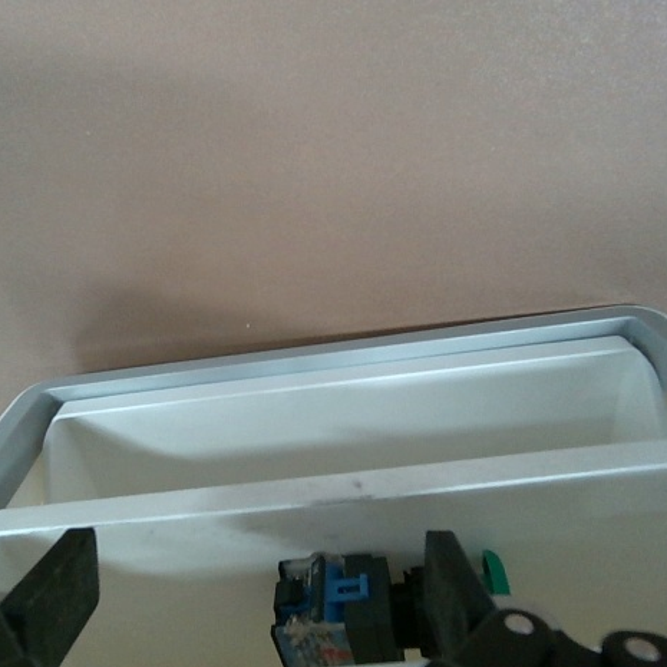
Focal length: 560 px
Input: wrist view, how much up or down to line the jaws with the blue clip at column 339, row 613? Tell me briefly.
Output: Should be 0.026 metres down.
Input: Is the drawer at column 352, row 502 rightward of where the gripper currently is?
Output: yes
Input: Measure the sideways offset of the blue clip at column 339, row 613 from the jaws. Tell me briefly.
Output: I'd say 0.024 metres to the right.
